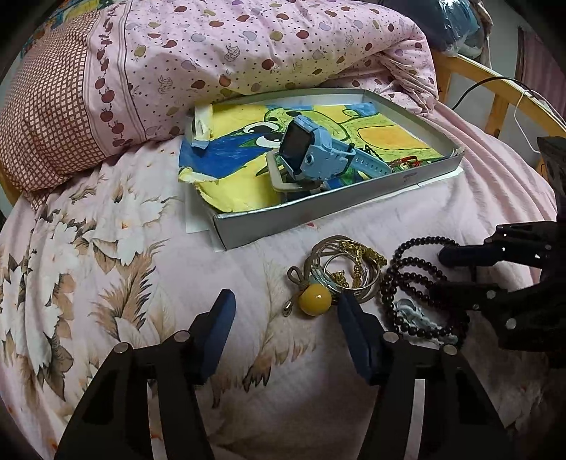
**Width across the yellow bead at pixel (315, 300), please. [mm]**
around 18 mm

**depth from camera for the pink bedsheet at pixel (107, 267)
[mm]**
around 133 mm

**What distance is there between the yellow bead at pixel (315, 300) and the grey shallow box at pixel (236, 229), in mm?**
around 69 mm

